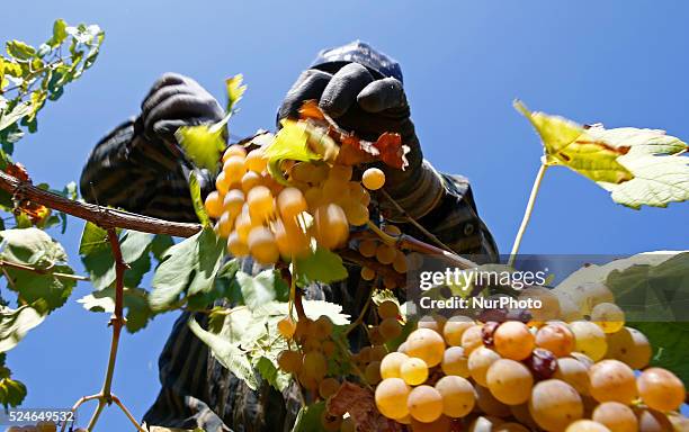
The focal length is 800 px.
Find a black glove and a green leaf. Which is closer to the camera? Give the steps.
Black glove: at (359, 107), depth: about 65.0 cm
Green leaf: at (576, 147), depth: about 36.2 cm
Comparison: 36.2 < 65.0
Closer to the camera: green leaf
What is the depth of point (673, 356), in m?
0.343
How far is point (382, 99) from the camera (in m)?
0.589
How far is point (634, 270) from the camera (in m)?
0.369
